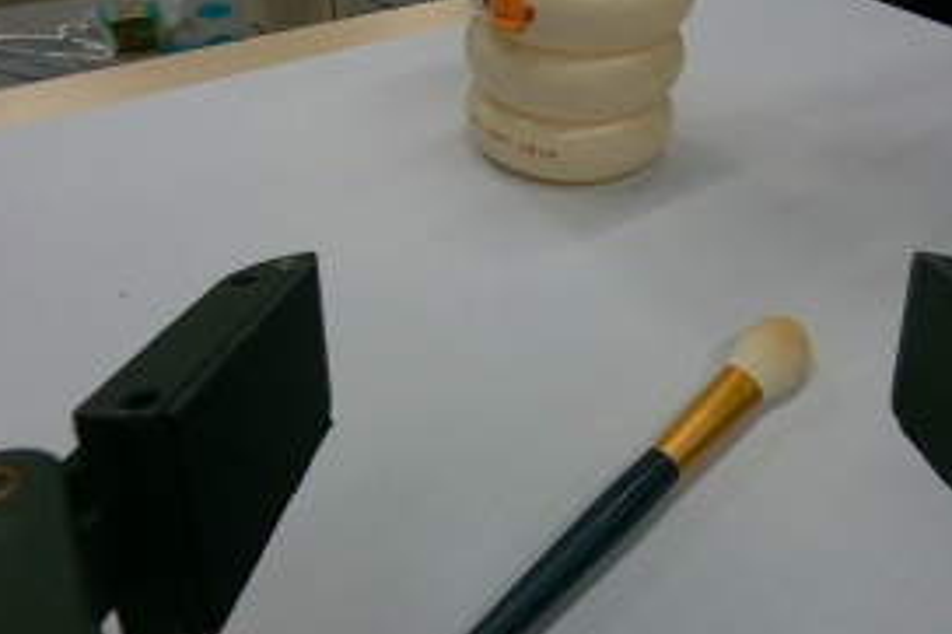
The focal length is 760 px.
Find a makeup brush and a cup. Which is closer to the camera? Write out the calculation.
Makeup brush: pixel (768, 366), depth ≈ 25.0 cm
Cup: pixel (575, 50), depth ≈ 31.0 cm
Depths: 25.0 < 31.0
Answer: makeup brush
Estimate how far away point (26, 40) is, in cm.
200.8
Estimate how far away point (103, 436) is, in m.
0.063
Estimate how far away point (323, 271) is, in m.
0.298
